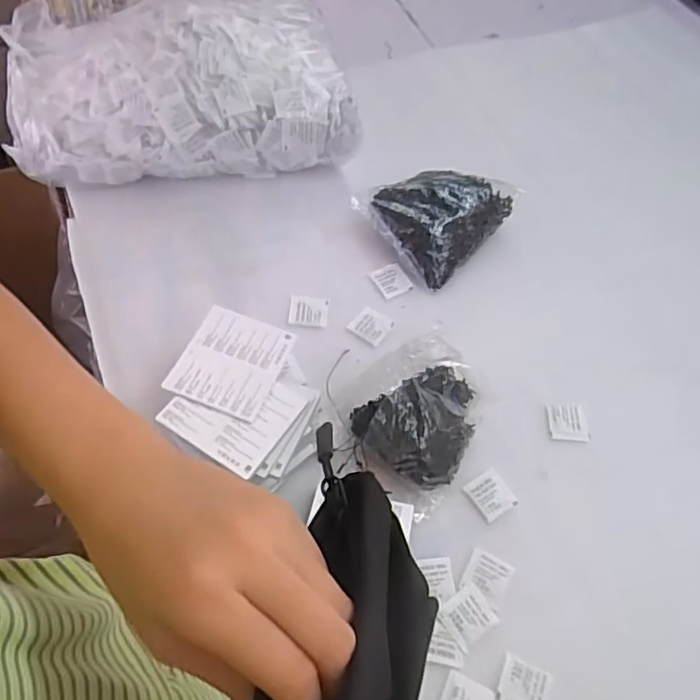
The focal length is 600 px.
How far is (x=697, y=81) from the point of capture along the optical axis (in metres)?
1.012

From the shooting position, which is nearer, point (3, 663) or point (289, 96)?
point (3, 663)

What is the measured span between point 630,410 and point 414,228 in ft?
1.012

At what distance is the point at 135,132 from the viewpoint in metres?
0.701

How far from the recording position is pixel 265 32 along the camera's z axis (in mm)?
771

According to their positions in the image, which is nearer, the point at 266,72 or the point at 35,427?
the point at 35,427

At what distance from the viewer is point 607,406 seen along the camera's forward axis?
63.4cm

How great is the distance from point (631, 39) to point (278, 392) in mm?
929

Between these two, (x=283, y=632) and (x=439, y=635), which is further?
(x=439, y=635)

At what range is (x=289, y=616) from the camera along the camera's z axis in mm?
196

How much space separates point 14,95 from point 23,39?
0.106 m

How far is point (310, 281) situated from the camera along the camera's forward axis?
0.692 m

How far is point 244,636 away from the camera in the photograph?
19.1cm

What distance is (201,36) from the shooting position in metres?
0.740

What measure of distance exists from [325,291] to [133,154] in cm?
27.7

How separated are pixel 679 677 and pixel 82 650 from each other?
48.3 centimetres

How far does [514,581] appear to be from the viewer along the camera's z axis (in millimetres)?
534

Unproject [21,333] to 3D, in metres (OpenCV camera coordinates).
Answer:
(-0.157, -0.008, 0.287)

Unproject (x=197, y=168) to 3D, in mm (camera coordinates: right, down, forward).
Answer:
(-189, -225, 742)

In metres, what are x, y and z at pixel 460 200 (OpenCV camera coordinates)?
(0.131, -0.178, 0.712)

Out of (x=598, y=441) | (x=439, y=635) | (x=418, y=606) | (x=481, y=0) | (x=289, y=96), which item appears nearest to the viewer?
(x=418, y=606)

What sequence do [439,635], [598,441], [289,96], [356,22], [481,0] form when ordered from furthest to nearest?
1. [481,0]
2. [356,22]
3. [289,96]
4. [598,441]
5. [439,635]

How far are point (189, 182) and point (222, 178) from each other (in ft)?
0.135
